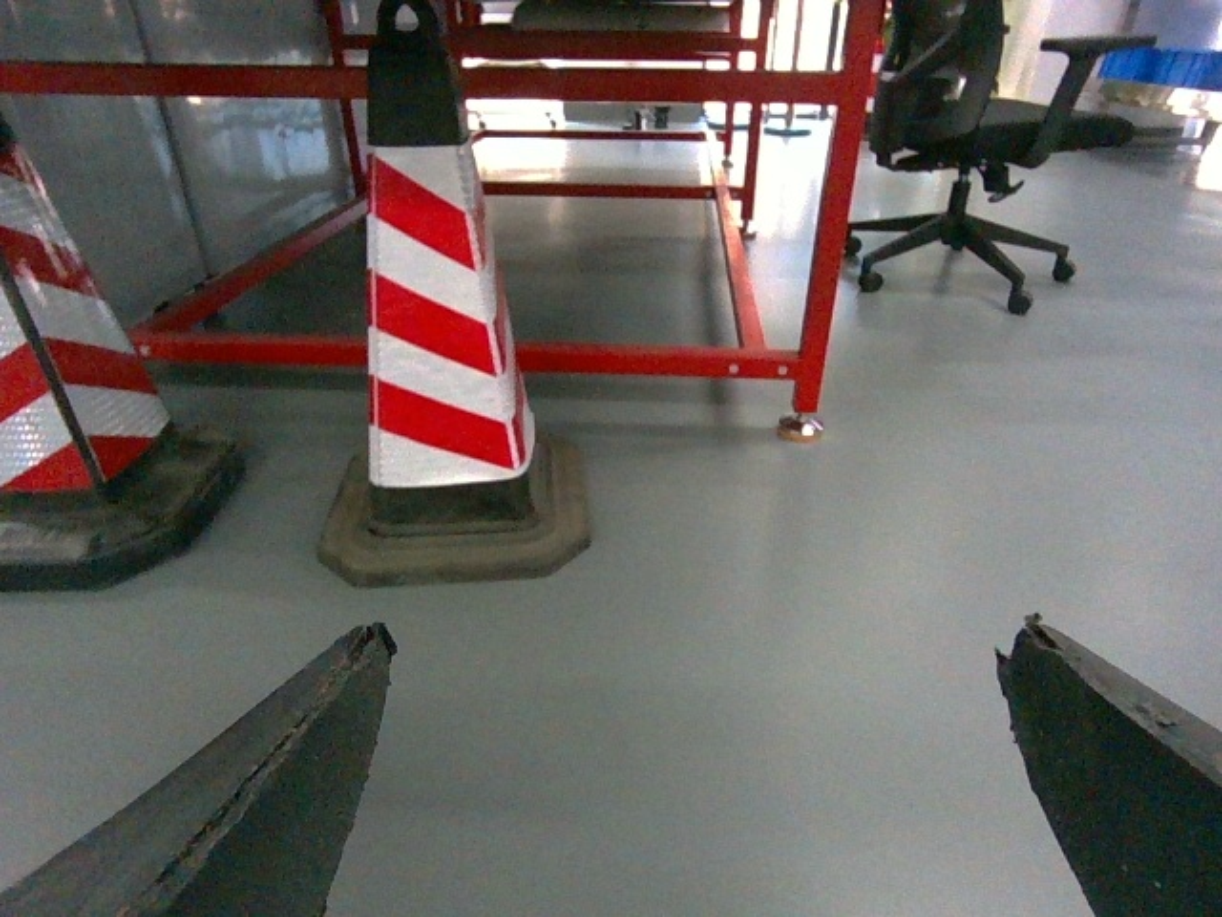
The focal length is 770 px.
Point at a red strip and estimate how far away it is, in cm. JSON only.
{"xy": [401, 201], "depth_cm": 86.7}
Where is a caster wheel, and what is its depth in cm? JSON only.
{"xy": [1020, 300], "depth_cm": 184.2}
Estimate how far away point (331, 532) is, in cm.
103.9
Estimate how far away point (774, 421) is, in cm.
137.1
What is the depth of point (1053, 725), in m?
0.09
